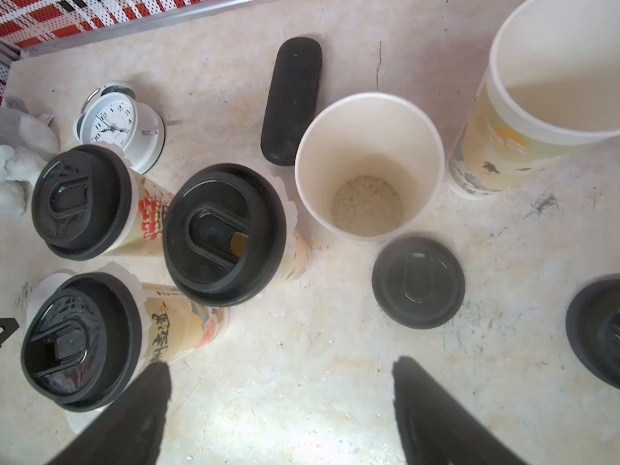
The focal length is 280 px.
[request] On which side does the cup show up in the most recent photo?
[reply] Right.
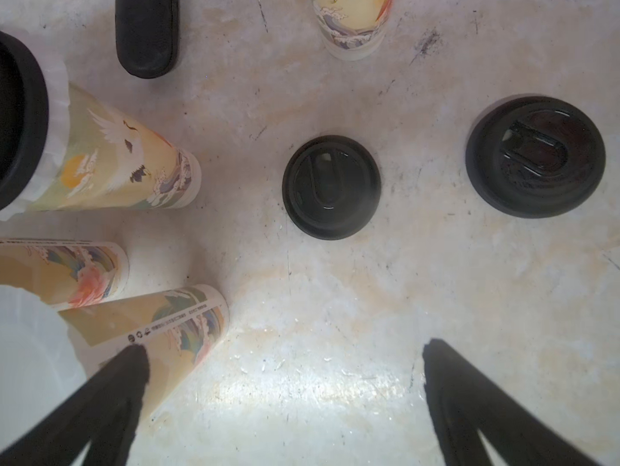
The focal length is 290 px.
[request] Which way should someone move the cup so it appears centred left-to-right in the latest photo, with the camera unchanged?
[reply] Right.
